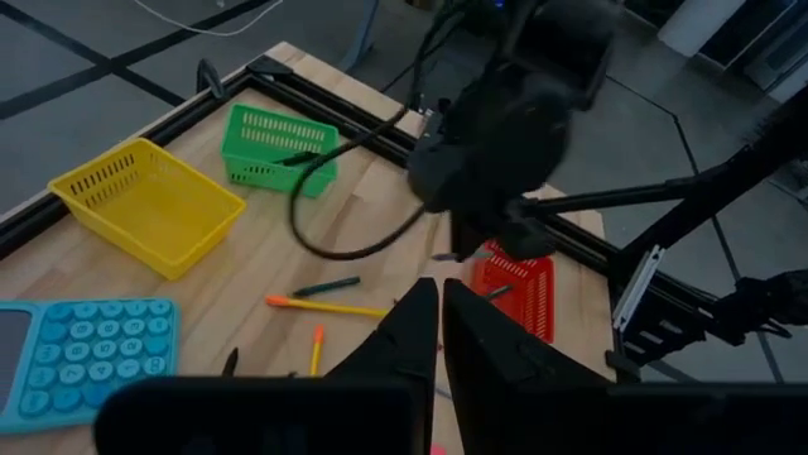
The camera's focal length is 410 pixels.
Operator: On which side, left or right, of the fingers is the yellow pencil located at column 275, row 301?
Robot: Left
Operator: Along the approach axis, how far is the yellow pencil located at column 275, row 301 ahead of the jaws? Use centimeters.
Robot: 31 centimeters
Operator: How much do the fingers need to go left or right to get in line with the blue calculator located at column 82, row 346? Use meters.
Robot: 0.29 meters left
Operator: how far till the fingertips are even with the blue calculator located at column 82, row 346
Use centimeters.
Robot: 20 centimeters
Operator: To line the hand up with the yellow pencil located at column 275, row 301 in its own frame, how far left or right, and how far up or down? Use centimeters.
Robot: 16 centimeters left, 18 centimeters down
